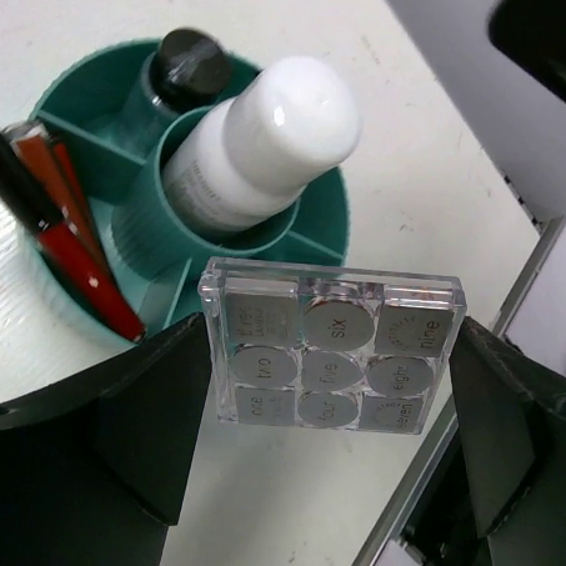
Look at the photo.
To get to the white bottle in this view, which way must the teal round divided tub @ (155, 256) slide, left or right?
right
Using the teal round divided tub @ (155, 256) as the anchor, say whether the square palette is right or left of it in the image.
right
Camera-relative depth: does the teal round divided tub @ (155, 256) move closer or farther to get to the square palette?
closer
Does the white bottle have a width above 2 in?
no
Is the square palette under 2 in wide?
no
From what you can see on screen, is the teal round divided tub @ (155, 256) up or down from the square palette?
up
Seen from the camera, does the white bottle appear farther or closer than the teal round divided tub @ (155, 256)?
closer
